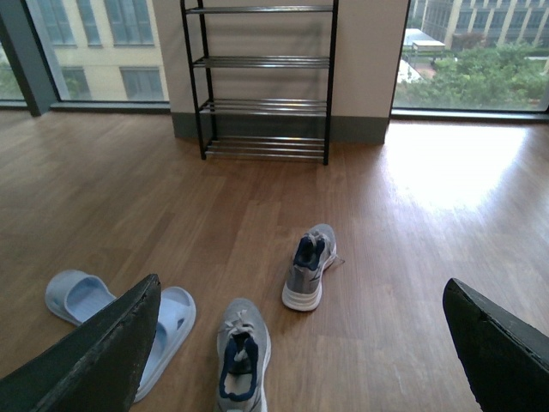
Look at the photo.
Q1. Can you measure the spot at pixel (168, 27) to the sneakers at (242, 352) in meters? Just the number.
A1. 1.28

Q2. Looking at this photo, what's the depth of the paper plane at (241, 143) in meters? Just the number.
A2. paper plane not found

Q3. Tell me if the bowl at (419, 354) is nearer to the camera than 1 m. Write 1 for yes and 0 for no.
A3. not found

